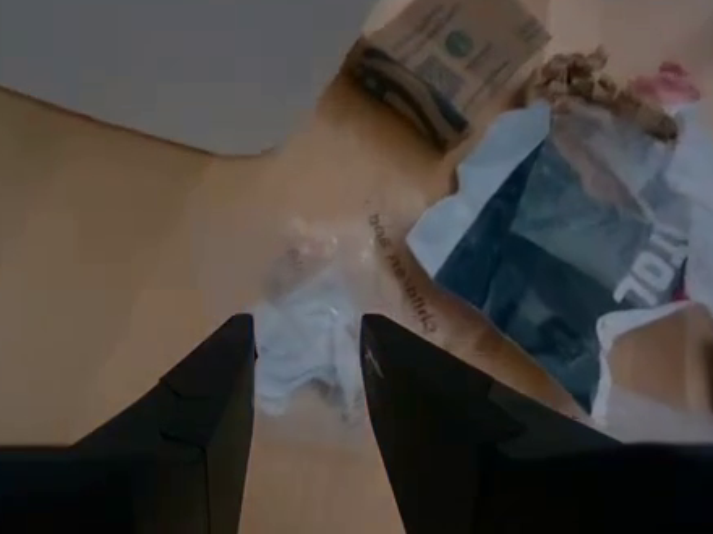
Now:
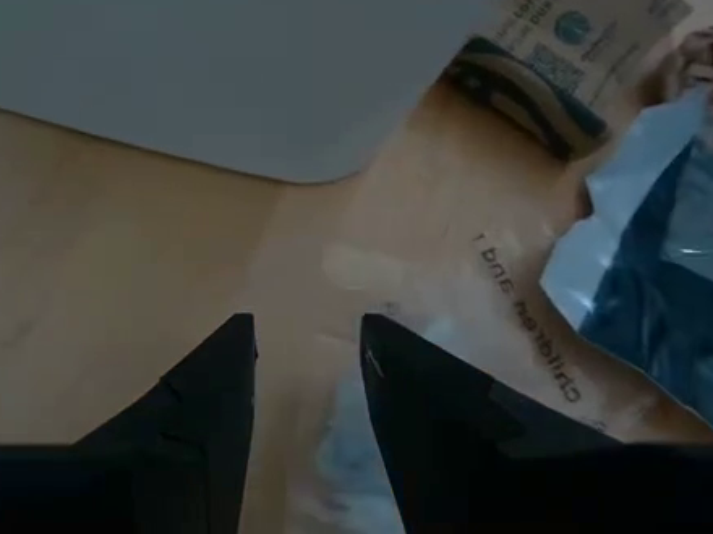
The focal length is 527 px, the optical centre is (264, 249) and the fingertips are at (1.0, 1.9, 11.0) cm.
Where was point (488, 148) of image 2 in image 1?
[381, 136]
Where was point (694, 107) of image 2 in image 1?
[544, 114]
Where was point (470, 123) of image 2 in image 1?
[368, 115]
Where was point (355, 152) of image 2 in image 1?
[268, 132]
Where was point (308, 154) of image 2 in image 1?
[231, 132]
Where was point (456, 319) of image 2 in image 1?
[346, 267]
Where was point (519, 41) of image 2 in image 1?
[414, 52]
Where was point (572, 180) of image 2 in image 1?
[447, 166]
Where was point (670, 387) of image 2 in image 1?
[496, 322]
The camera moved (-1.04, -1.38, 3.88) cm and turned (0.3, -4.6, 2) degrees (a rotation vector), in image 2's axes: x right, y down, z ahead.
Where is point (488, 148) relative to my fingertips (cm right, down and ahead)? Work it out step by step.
Match in image 1: (381, 136)
Lens distortion: small
With the camera's turn undone = (381, 136) rotated by (-0.3, 4.6, -2) degrees = (422, 132)
Parallax in x = 422 - 488 = -66 px
Pixels from centre = 422 - 264 = 158 px
Depth = (focal length × move right - pixels from centre × move ahead) / parallax = (527 × (-1.04) - 158 × 3.88) / (-66) = (-548.08 - 613.04) / (-66) = -1161.12 / (-66) = 17.6 cm
Right of the camera = (x - centre x) × depth / focal length = (488 - 264) × 17.6 / 527 = 7.5 cm
Down from the camera = (y - centre y) × depth / focal length = (148 - 249) × 17.6 / 527 = -3.4 cm
From the fingertips = (right, down, depth) - fingertips = (7.5, -3.4, 17.6) - (1.0, 1.9, 11.0) = (6.5, -5.3, 6.6) cm
Between the fingers? no
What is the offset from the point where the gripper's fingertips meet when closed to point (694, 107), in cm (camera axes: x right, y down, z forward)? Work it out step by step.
Match in image 1: (544, 114)
Lens distortion: small
With the camera's turn undone = (544, 114) rotated by (-0.3, 4.6, -2) degrees = (595, 100)
Parallax in x = 595 - 694 = -99 px
Pixels from centre = 595 - 264 = 331 px
Depth = (focal length × move right - pixels from centre × move ahead) / parallax = (527 × (-1.04) - 331 × 3.88) / (-99) = (-548.08 - 1284.28) / (-99) = -1832.36 / (-99) = 18.5 cm
Right of the camera ≈ 15.3 cm
Down from the camera ≈ -5.1 cm
From the fingertips = (right, down, depth) - fingertips = (15.3, -5.1, 18.5) - (1.0, 1.9, 11.0) = (14.3, -7.0, 7.5) cm
Between the fingers? no
